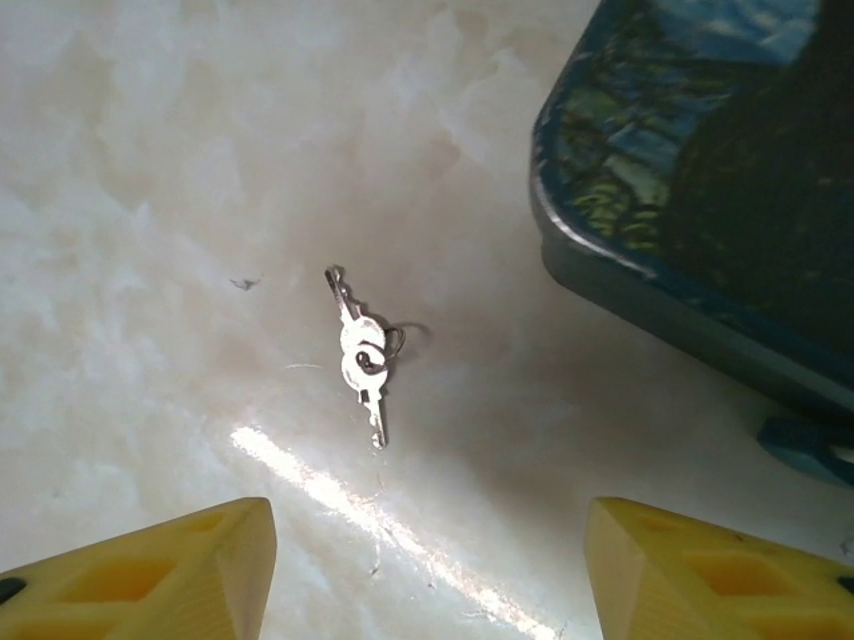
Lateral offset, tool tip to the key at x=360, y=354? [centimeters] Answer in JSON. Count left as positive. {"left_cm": 2.0}
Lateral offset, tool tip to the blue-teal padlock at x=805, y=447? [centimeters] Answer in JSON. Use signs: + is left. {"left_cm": -8.0}
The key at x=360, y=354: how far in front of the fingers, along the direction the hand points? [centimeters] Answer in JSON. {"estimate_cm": 6.6}
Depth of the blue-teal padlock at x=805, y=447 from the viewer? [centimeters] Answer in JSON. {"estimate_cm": 11.0}
